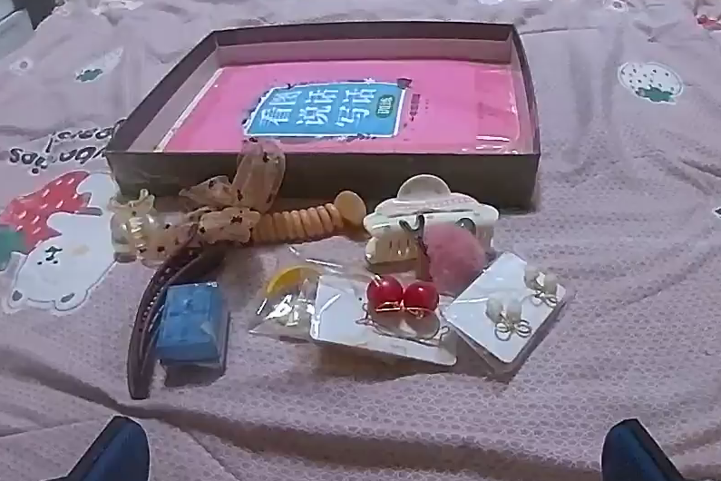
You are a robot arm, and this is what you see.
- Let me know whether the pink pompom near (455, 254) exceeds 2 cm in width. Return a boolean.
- True
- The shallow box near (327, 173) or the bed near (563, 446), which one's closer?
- The bed.
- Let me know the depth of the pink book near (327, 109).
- About 44.4 cm.
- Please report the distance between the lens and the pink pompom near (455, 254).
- About 28.1 cm.
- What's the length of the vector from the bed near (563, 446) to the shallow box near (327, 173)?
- About 21.8 cm.
